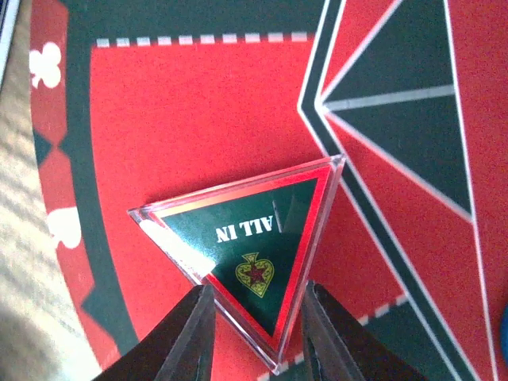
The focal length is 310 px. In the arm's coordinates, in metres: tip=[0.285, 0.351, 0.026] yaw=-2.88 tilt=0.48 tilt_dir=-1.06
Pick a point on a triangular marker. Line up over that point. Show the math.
Triangular marker: at (242, 237)
Where the gripper would land: (259, 296)
Gap right in the image: about -0.005 m
Gap up in the image: about 0.019 m
Image right, in the arm's axes = (cos(yaw), sin(yaw)) = (cos(-2.88), sin(-2.88)) = (-0.966, -0.259)
Image up, in the arm's axes = (-sin(yaw), cos(yaw)) = (0.259, -0.966)
Move = gap right * image right + gap up * image up = -0.005 * (-0.966, -0.259) + 0.019 * (0.259, -0.966) = (0.010, -0.017) m
New position = tip + move = (0.285, 0.351) + (0.010, -0.017) = (0.295, 0.334) m
Distance to move = sqrt(0.010^2 + (-0.017)^2) = 0.01972 m
Already lined up (within 0.02 m)? 0.01972 < 0.02, so yes
